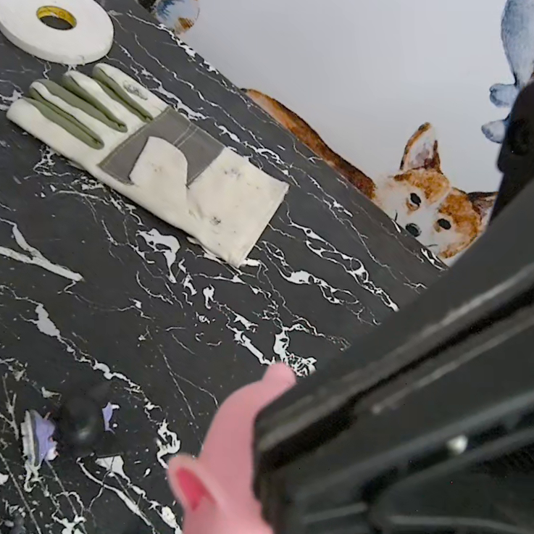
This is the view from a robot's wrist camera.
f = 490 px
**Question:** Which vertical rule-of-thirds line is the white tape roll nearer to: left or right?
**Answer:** left

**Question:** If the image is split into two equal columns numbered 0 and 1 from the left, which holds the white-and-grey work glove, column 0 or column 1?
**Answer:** column 0

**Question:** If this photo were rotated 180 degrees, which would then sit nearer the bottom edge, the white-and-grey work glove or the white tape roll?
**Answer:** the white tape roll

